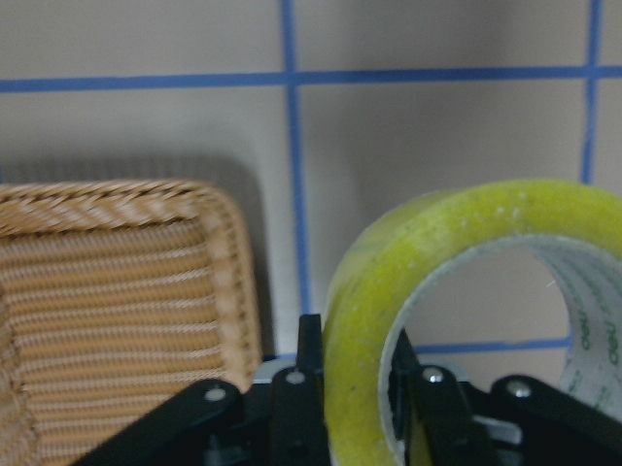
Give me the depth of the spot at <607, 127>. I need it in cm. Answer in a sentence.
The camera sees the spot at <607, 127> at a depth of 37.8 cm.
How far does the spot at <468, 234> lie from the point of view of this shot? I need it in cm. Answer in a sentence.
The spot at <468, 234> appears at a camera distance of 11.7 cm.
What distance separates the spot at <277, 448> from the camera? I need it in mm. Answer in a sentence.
The distance from the camera to the spot at <277, 448> is 81 mm.
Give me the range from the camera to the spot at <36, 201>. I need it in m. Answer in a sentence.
The spot at <36, 201> lies at roughly 0.334 m from the camera.
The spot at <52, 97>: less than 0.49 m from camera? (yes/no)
Yes.
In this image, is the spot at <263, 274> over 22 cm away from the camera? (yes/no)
Yes.
